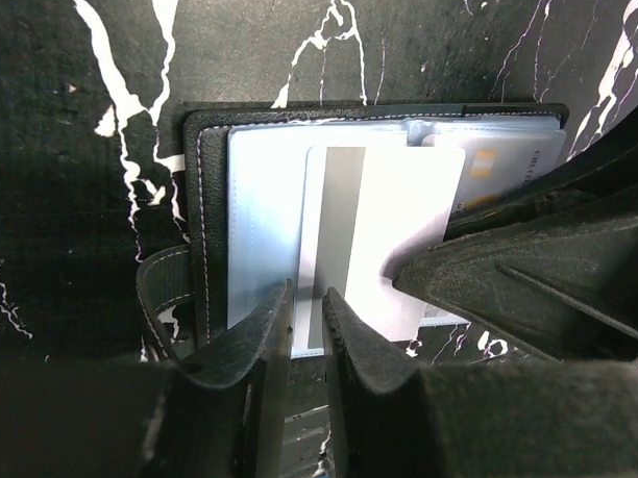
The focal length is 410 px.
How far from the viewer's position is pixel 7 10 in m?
0.082

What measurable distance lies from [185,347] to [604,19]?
211 millimetres

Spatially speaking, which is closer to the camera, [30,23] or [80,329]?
[30,23]

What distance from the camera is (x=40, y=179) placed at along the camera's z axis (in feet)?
0.326

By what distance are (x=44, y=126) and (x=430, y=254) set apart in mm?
121

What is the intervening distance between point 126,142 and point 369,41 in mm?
76

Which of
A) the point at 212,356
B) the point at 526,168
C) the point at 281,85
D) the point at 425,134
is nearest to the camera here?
the point at 212,356

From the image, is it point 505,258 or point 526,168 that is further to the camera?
point 526,168

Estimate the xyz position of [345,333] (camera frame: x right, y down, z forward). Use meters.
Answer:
(0.006, 0.022, 0.097)

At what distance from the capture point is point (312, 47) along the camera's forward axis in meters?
0.116

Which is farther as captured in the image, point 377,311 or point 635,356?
point 377,311

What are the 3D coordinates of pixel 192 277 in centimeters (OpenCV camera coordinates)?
(-4.2, 1.3, 13.3)

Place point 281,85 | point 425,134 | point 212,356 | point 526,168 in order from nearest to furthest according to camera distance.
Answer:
point 212,356 → point 281,85 → point 425,134 → point 526,168

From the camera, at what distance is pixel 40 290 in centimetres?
11.2

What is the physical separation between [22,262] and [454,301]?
135 mm

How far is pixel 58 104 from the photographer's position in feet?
0.308

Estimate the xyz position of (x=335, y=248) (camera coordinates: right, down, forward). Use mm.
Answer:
(6, 3, 146)

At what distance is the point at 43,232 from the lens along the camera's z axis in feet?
0.345

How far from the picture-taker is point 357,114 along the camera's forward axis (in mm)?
131

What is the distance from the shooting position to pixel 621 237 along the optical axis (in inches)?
5.00

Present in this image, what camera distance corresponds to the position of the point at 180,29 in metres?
0.099

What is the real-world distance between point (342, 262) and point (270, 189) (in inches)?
1.62

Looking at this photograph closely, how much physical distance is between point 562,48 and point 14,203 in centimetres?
19.8
